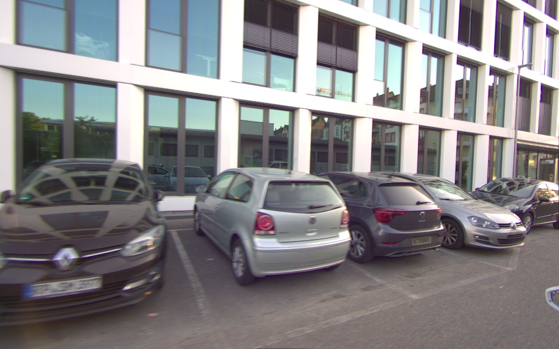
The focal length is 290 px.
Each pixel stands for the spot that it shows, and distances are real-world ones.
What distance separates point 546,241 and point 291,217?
23.7ft

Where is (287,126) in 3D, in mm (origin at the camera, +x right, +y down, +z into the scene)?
(206, -1733, 10345)

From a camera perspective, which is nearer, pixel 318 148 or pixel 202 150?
pixel 202 150

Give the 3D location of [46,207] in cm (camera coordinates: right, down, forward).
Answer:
(-253, 32, 308)

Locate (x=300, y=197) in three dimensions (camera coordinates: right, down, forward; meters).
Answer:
(0.28, 0.29, 4.18)

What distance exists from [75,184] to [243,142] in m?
21.7

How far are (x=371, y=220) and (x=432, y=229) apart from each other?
118cm

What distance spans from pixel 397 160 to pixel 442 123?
302 centimetres

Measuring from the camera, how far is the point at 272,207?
11.3 ft

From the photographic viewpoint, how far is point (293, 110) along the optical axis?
33.1 feet

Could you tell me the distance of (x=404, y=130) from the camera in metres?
12.4

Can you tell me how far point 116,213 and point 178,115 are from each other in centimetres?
574

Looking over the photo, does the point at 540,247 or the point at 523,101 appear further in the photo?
the point at 523,101

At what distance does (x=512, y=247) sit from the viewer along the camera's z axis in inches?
246

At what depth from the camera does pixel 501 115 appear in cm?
1616

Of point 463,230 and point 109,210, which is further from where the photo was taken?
point 463,230

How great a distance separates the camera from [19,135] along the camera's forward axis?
6.83 m

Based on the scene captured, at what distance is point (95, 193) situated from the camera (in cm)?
521

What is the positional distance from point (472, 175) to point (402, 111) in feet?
20.5

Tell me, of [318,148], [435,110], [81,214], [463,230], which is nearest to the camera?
[81,214]

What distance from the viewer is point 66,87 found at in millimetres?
7124

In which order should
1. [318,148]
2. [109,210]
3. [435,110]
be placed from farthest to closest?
[318,148] > [435,110] > [109,210]

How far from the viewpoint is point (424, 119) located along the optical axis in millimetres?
12727
